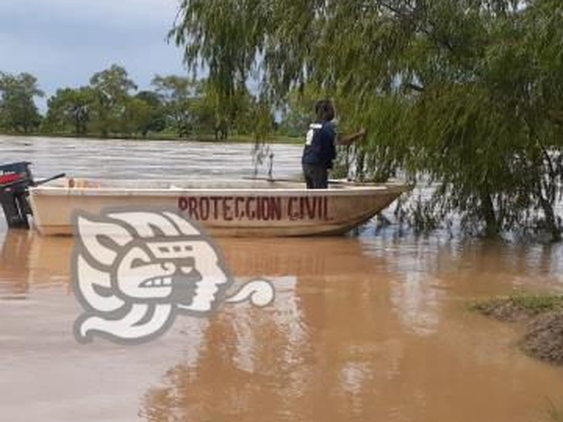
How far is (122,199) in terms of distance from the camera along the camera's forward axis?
13.6 meters

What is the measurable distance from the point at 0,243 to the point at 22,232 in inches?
49.6

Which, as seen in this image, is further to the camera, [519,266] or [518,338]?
[519,266]

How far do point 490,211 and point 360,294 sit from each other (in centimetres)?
699

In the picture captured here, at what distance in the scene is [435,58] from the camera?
48.7 ft

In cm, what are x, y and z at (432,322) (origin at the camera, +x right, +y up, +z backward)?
(135, -102, -851)

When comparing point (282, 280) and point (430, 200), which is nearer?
point (282, 280)

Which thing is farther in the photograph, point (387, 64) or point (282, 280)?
point (387, 64)

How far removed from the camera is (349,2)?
1473 cm

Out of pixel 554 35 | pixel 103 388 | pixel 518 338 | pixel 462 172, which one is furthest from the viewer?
pixel 462 172

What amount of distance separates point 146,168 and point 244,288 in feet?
88.5

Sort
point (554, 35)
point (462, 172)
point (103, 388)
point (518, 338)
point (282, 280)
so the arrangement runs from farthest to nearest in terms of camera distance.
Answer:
point (462, 172) → point (554, 35) → point (282, 280) → point (518, 338) → point (103, 388)

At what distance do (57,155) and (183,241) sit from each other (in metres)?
37.5

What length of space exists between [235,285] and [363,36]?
5844mm

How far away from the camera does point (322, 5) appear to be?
49.5 feet

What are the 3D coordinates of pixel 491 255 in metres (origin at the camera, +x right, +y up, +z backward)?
(3.11, -0.68, -14.27)

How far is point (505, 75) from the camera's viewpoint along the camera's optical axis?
14.1 m

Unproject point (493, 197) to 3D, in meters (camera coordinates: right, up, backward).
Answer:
(3.67, 0.21, -16.81)

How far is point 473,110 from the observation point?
47.3ft

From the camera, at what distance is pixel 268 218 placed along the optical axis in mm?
14508

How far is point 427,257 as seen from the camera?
13.7 m

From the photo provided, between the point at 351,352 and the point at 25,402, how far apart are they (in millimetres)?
2760

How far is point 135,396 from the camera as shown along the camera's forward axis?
220 inches
